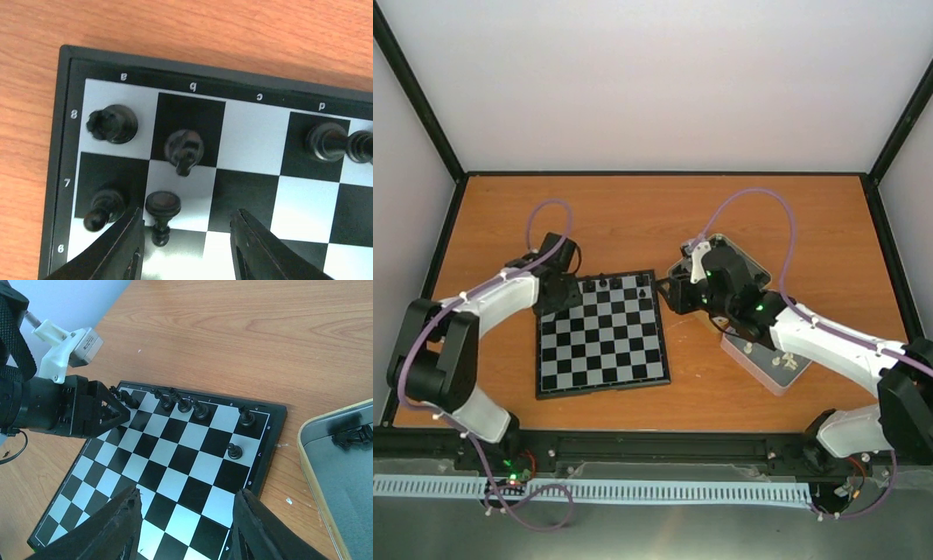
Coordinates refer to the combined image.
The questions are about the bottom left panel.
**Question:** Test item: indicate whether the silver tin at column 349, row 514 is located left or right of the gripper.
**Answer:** My answer: right.

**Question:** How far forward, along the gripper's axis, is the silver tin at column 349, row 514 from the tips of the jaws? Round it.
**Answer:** 0.07 m.

